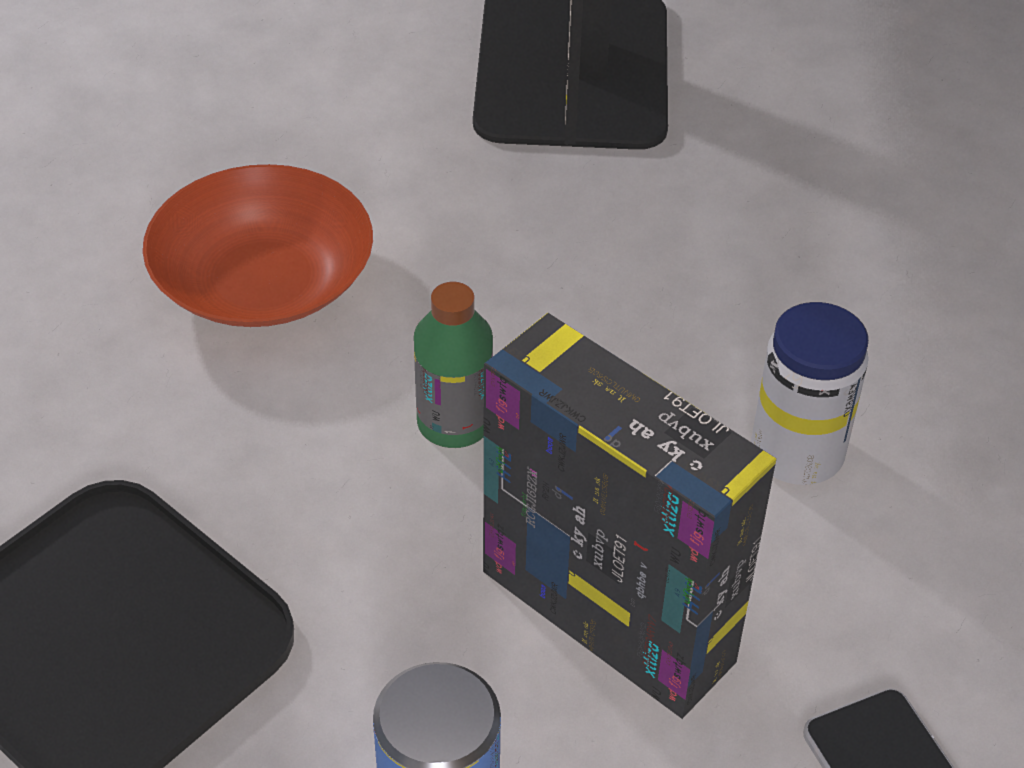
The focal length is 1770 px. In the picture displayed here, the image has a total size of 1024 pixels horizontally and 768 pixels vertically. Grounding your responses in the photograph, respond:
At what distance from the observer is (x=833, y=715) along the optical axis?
1142 millimetres

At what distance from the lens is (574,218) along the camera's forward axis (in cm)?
146.8

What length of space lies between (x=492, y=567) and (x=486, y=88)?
52.5cm

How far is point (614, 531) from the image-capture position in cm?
107.3

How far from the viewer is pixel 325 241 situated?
4.692ft

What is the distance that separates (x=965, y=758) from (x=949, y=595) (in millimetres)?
127

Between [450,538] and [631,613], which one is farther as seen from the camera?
[450,538]

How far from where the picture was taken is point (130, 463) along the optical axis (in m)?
1.285

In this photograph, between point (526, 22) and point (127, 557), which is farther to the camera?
point (526, 22)

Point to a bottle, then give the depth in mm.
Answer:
[451, 368], 1235 mm

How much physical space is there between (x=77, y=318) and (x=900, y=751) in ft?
2.296

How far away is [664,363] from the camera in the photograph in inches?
53.51

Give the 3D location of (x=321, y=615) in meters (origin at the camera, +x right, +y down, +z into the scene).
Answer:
(-0.129, 0.157, 1.198)

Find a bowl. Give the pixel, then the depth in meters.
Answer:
(258, 244), 1.435 meters

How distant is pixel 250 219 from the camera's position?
4.742 ft

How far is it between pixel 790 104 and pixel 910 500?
1.471ft

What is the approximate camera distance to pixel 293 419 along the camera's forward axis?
131.5cm

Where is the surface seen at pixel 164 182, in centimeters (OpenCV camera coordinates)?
(-29.2, -16.9, 149.0)

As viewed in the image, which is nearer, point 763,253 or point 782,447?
point 782,447
